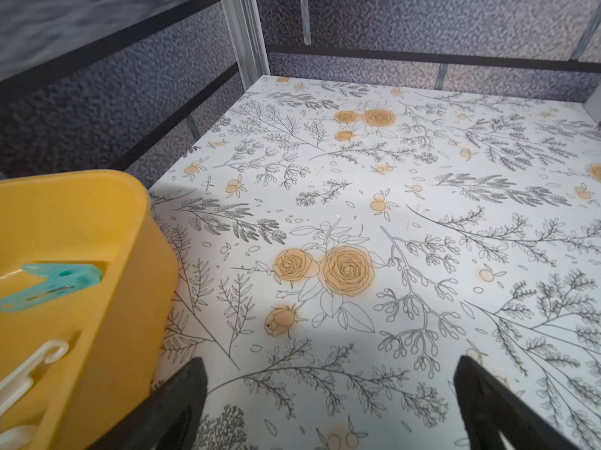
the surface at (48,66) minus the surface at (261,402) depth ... 7.9cm
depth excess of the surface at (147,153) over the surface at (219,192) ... 6.0cm
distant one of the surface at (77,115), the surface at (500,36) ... the surface at (500,36)
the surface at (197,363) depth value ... 9.6cm
